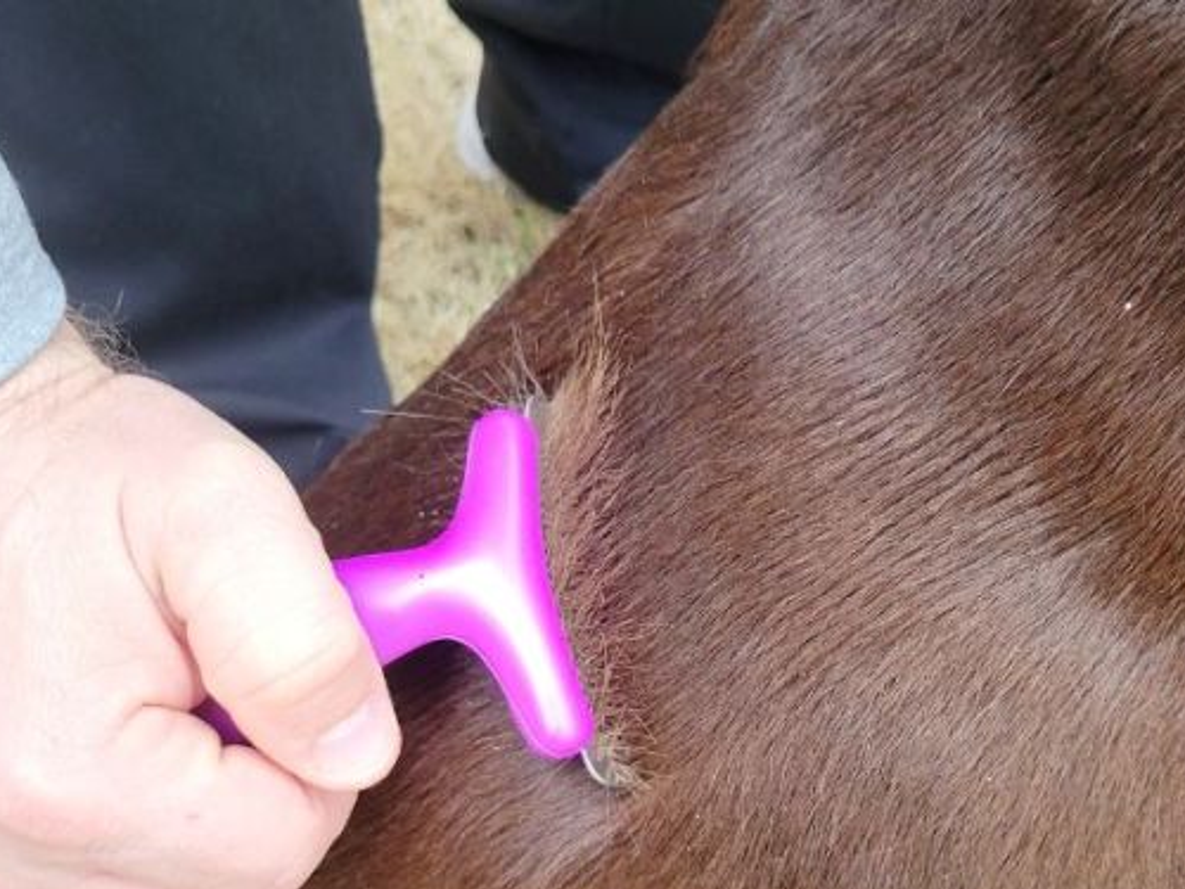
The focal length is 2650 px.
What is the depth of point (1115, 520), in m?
0.49
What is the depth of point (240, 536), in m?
0.45
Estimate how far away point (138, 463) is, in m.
0.46
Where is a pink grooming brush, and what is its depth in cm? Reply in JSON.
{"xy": [479, 593], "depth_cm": 49.0}
